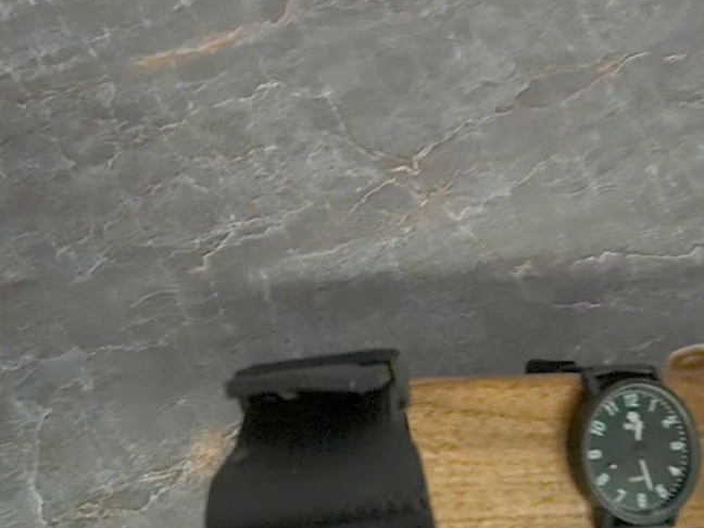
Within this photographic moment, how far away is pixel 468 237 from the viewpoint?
33.5 centimetres

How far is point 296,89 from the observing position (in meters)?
0.346

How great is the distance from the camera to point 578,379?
22.5 centimetres

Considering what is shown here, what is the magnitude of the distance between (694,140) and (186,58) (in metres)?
0.257

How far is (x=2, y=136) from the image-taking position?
0.312 m

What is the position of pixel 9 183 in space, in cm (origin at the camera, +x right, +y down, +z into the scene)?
(-14.2, -3.1, 30.5)

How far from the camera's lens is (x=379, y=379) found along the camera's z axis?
10.9 cm

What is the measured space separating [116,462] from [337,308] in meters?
0.105

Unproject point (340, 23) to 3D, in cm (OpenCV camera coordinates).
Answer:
(-0.6, -11.0, 36.5)

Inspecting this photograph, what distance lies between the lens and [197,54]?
0.343 metres

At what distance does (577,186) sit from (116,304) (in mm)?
219

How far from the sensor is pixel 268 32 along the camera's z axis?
35.5cm

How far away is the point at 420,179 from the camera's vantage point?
34.1 cm

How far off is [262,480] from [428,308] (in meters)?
0.228

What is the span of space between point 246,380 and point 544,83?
0.304 metres

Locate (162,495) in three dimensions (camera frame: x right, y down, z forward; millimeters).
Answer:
(-71, 82, 272)

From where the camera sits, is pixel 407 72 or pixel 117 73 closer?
pixel 117 73

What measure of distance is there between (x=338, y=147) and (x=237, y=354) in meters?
0.103

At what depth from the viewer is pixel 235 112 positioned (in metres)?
0.336
